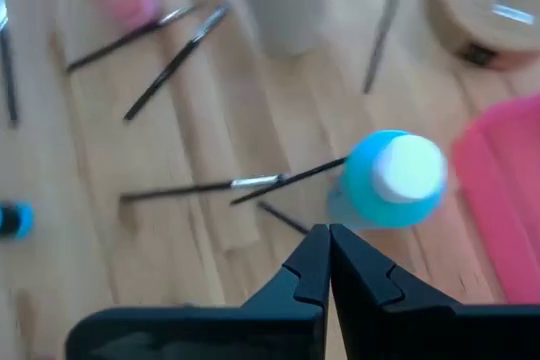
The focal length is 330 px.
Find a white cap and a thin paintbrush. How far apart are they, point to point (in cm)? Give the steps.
White cap: pixel (410, 166), depth ≈ 13.3 cm
Thin paintbrush: pixel (212, 21), depth ≈ 32.2 cm
Gap across the image ≈ 20.3 cm
Depth gap = 32.2 − 13.3 = 18.9 cm
Total distance = √(gap across the image² + depth gap²) = √(20.3² + 18.9²) = 27.7 cm
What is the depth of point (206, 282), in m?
0.285
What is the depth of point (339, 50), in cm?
31.9
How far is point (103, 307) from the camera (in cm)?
28.1
